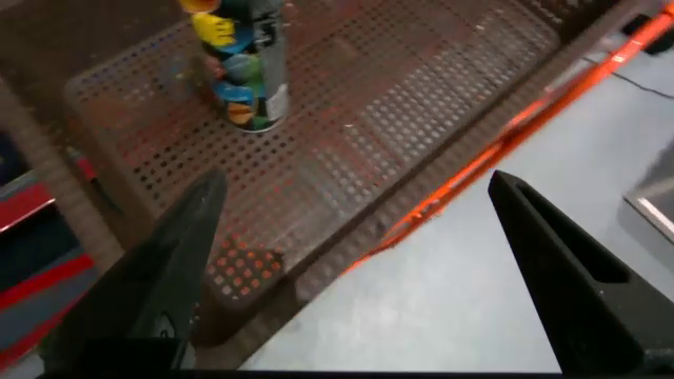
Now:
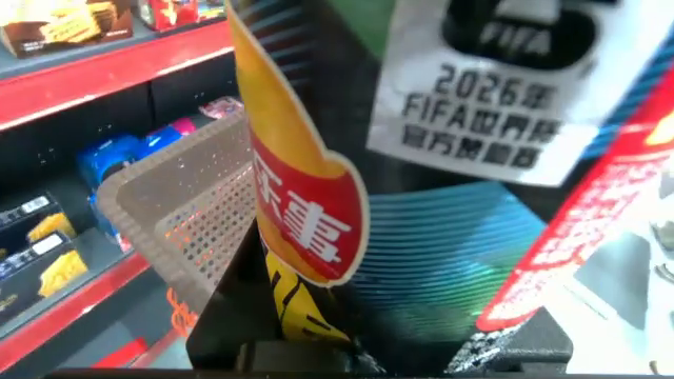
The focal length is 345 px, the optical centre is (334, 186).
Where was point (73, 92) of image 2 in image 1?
out of view
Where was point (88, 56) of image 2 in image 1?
out of view
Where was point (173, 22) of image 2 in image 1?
out of view
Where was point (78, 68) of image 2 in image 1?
out of view
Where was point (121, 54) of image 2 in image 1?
out of view
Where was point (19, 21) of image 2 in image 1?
out of view
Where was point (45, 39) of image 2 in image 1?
out of view
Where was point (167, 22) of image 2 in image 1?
out of view
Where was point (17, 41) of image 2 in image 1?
out of view
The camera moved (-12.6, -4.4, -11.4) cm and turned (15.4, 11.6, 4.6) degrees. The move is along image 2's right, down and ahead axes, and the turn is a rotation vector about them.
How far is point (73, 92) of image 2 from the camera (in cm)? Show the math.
In image 1: out of view, so can't triangulate
Depth ≈ 34.5 cm
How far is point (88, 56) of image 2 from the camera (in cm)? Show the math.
In image 1: out of view, so can't triangulate
Depth ≈ 34.8 cm
